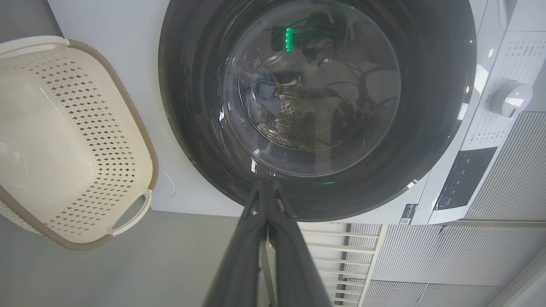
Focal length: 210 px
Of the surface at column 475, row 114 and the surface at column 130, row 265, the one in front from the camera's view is the surface at column 475, row 114.
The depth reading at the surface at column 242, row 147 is 0.403 m.
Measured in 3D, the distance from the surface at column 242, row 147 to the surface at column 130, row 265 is 0.421 m.
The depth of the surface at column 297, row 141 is 0.413 m.
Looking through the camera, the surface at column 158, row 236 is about 0.590 m away.
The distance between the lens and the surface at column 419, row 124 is 0.312 m.
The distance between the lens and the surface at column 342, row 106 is 0.359 m.
